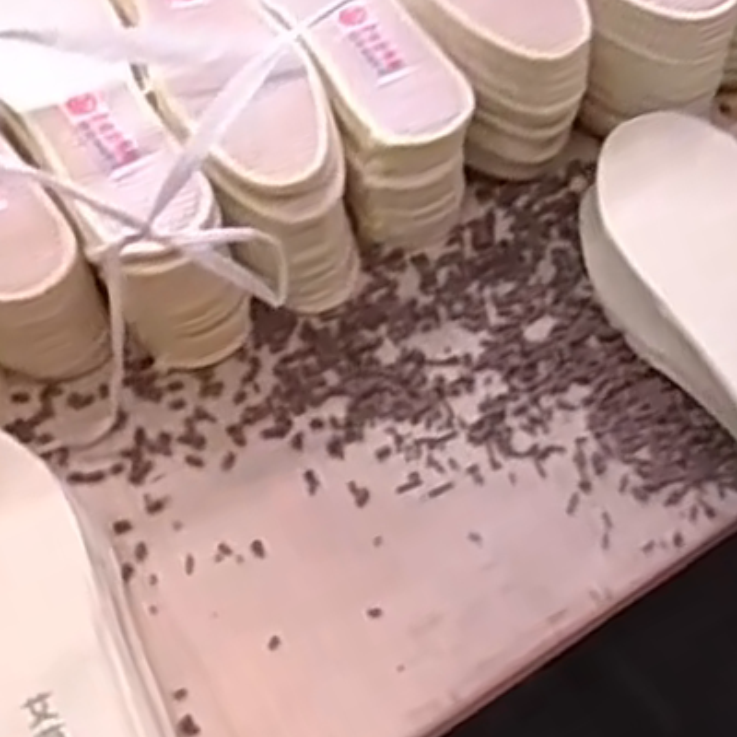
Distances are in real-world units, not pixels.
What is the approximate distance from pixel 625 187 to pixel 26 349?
0.308m

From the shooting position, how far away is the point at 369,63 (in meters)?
0.615

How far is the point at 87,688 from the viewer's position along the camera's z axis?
46.7cm

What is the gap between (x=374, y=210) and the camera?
623 mm

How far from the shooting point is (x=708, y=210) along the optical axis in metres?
0.581

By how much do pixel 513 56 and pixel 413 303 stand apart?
5.26 inches

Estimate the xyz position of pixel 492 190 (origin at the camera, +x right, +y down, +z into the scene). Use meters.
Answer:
(0.072, -0.101, 0.677)

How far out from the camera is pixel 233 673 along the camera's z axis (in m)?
0.517

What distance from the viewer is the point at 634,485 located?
0.563 m

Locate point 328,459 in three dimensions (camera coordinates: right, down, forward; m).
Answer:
(-0.019, 0.046, 0.580)

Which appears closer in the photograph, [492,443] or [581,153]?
[492,443]

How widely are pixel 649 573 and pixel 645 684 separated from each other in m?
0.604

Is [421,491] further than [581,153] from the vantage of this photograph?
No

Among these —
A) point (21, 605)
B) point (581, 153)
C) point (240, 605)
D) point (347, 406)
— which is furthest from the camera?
point (581, 153)

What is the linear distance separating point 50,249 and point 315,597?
20.4 centimetres

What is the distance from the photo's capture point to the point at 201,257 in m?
0.540

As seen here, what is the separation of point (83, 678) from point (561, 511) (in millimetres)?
231

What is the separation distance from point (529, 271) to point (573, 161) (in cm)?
8.2

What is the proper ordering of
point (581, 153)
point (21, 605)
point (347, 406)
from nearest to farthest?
point (21, 605)
point (347, 406)
point (581, 153)

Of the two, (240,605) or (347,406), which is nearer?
(240,605)

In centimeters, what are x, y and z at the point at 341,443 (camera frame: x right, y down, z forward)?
(-1.3, 3.8, 58.5)

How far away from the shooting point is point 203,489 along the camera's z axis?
57.6 centimetres

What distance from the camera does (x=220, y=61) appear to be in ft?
1.929
